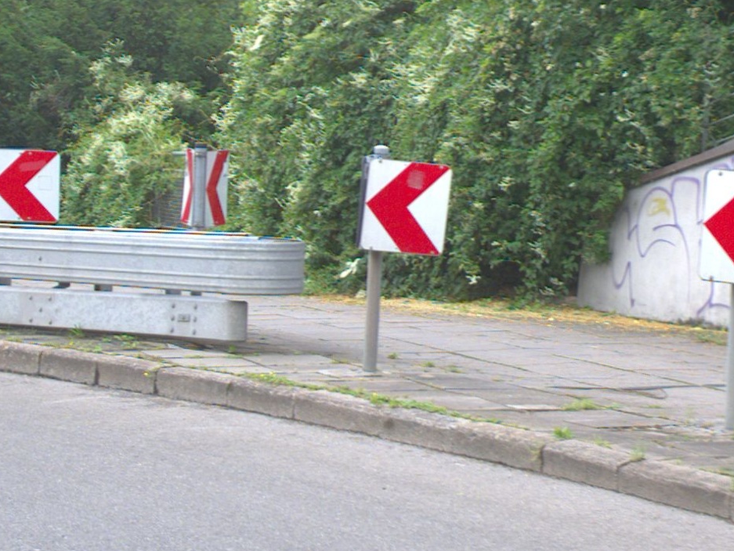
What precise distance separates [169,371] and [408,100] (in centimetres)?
777

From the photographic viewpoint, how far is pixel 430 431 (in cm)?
1285

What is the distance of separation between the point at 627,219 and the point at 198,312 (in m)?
5.49

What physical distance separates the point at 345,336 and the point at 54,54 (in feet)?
65.2

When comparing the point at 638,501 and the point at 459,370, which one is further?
the point at 459,370

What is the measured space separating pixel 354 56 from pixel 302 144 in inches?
39.4

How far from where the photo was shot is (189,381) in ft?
49.6

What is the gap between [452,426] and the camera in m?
12.7

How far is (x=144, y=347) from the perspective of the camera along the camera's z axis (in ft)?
53.1

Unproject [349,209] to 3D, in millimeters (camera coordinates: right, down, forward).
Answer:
(-149, -554, 22748)

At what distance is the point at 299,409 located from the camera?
1402cm

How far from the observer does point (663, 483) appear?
1166cm

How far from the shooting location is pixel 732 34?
19.8 meters

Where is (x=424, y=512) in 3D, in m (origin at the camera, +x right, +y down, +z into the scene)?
(0.23, 0.96, 11.01)

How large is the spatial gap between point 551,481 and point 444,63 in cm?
1053

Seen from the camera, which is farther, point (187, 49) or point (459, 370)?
point (187, 49)

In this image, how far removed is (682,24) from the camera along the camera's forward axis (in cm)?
2014

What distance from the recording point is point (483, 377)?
15.1 m

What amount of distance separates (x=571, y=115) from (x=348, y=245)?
10.5 ft

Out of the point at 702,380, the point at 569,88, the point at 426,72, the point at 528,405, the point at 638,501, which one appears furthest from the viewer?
the point at 426,72

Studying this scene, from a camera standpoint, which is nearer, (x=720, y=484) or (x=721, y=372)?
(x=720, y=484)

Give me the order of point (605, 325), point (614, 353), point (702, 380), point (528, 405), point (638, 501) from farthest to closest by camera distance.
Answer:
point (605, 325), point (614, 353), point (702, 380), point (528, 405), point (638, 501)

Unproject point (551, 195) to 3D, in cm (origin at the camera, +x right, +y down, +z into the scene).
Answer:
(143, -62, 2081)
